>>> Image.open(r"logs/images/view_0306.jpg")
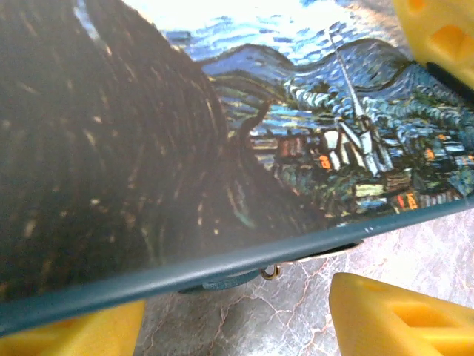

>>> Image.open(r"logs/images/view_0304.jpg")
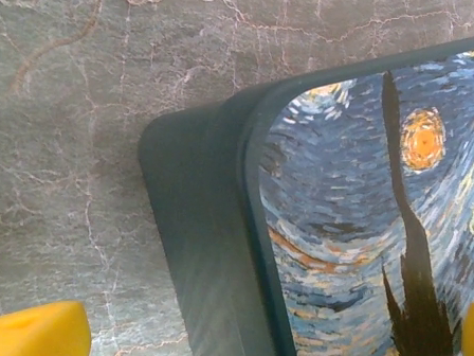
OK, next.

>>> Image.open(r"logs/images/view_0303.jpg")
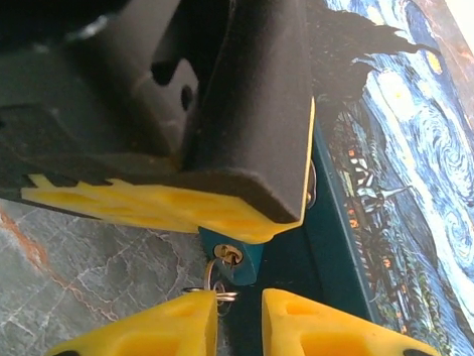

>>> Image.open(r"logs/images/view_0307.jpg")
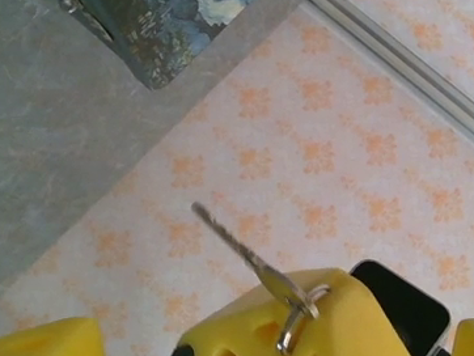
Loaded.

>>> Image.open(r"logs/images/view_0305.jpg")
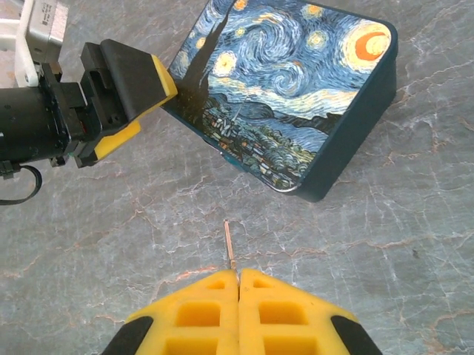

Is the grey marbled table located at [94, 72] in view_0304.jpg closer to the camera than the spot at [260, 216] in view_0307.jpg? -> Yes
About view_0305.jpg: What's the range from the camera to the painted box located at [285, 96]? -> About 206 mm
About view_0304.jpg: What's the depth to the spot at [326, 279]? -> About 70 mm
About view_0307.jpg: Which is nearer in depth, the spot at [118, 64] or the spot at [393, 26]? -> The spot at [118, 64]
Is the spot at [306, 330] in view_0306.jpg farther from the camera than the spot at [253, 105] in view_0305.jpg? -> No
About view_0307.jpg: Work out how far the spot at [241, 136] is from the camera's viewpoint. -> About 740 mm
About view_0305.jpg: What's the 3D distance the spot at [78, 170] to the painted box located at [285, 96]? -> About 368 mm
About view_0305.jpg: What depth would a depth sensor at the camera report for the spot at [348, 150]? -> About 227 mm
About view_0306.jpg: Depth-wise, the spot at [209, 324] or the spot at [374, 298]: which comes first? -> The spot at [374, 298]
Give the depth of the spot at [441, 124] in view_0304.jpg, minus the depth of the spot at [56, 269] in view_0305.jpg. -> -339 mm
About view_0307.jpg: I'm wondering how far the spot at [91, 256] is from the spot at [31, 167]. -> About 278 mm
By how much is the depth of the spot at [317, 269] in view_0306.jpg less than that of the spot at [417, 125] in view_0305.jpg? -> 92 mm
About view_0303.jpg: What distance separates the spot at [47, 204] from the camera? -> About 70 mm
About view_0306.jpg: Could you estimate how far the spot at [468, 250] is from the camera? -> About 194 mm
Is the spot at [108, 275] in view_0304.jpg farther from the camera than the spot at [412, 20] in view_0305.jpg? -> No
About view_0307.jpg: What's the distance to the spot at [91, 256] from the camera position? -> About 687 mm
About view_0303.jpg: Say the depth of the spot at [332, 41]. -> About 150 mm
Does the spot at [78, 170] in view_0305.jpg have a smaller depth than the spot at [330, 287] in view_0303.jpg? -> No
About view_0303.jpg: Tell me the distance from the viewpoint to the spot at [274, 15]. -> About 63 mm
